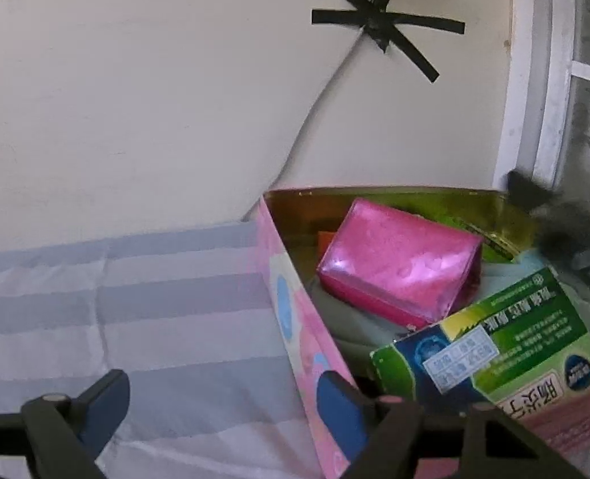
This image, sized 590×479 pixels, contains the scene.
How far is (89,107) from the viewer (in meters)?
0.40

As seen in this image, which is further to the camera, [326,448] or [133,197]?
[133,197]

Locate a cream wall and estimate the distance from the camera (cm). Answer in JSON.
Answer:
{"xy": [89, 82], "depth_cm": 39.0}

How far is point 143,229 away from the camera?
0.49 metres

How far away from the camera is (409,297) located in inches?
10.35

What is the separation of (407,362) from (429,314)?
47 mm

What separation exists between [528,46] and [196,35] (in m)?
0.45

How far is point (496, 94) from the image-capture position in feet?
1.79

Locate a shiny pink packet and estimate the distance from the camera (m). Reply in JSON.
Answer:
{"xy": [400, 261], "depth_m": 0.275}

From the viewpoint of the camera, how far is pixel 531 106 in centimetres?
52.7

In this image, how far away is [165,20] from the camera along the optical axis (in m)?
0.39

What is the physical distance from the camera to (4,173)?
39.5cm

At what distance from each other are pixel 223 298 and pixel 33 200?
0.27m

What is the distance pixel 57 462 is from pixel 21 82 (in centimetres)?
44.3

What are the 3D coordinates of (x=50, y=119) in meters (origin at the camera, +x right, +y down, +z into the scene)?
(-0.257, -0.138, 0.390)

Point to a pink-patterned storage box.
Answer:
[292, 312]

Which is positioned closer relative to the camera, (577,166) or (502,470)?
(502,470)

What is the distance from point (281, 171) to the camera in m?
0.51

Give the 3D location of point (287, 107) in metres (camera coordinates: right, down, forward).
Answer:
(-0.005, -0.154, 0.478)

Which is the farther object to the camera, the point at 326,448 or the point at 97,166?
the point at 97,166
